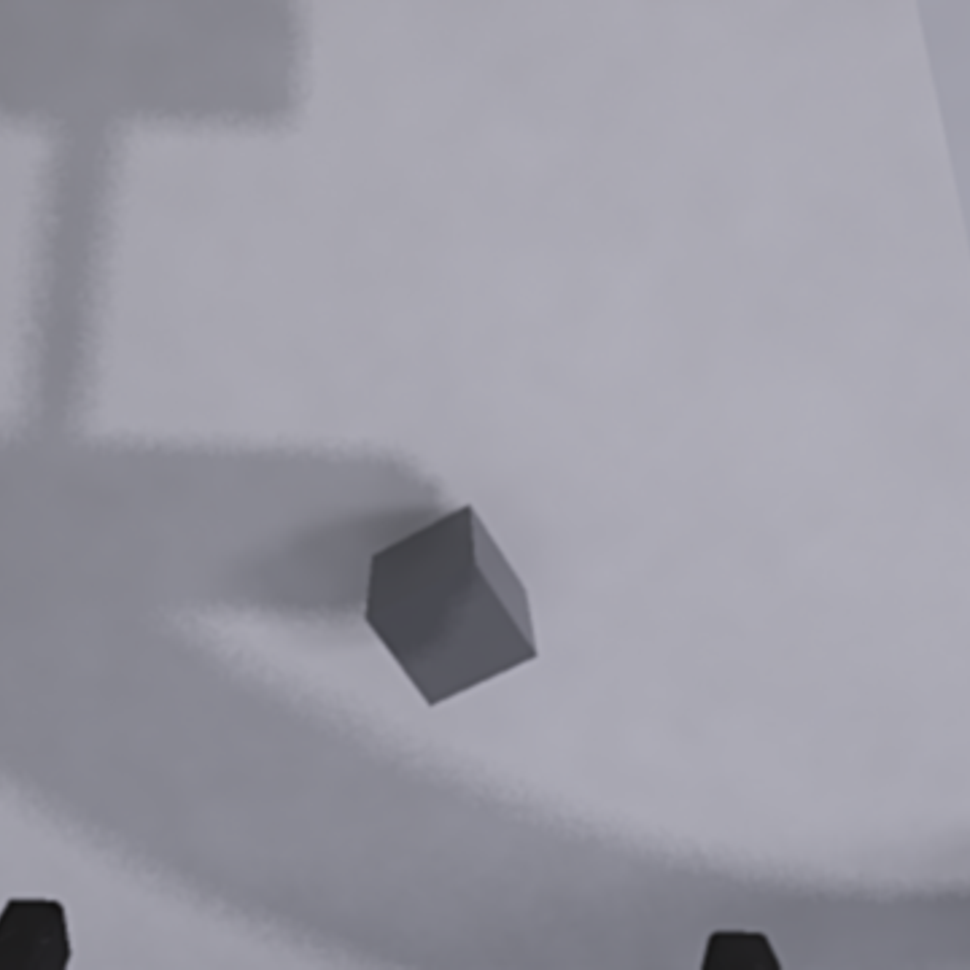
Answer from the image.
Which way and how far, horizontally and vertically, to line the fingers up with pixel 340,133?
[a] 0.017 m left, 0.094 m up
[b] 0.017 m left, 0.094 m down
[a]
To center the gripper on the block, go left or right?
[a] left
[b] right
[b]
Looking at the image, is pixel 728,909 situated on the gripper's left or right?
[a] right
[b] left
[a]
